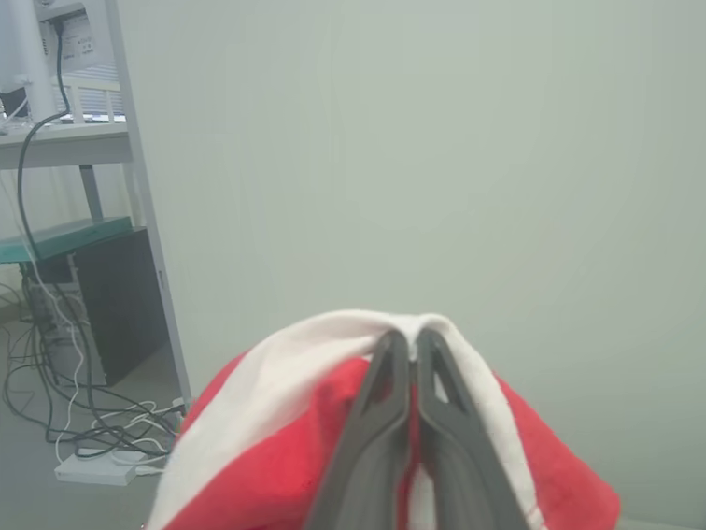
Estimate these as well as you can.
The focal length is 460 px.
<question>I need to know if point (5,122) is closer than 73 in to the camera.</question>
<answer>yep</answer>
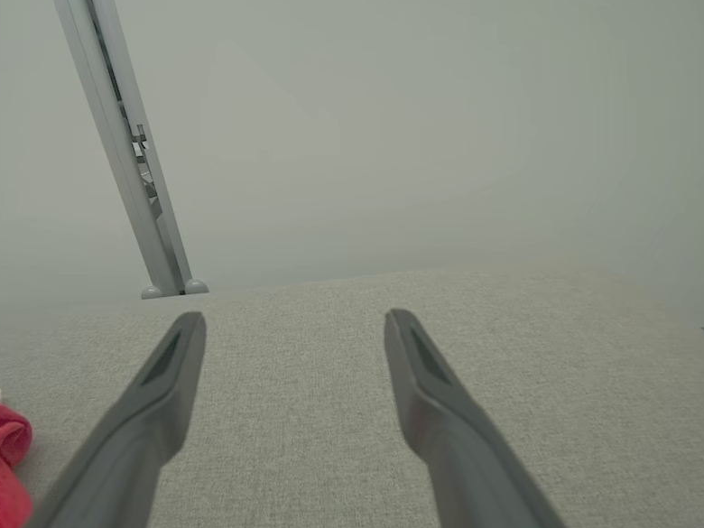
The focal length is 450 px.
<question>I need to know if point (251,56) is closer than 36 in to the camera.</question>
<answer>yep</answer>
